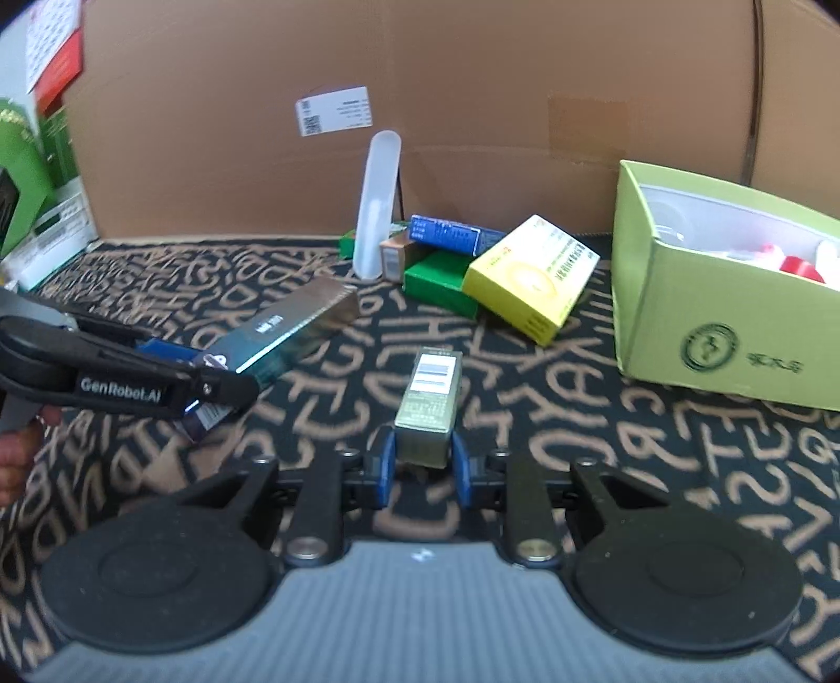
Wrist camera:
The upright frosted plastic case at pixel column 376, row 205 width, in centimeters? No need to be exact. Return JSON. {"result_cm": 3}
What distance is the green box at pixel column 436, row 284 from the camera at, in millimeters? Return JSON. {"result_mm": 259}
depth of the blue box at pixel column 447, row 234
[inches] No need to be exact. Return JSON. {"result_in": 10}
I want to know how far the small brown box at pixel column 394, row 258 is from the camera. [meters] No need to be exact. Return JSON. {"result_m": 0.28}
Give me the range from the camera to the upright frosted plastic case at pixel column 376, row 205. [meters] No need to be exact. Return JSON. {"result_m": 0.29}
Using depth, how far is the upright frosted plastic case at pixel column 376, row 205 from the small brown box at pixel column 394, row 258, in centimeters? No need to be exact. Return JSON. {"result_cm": 5}
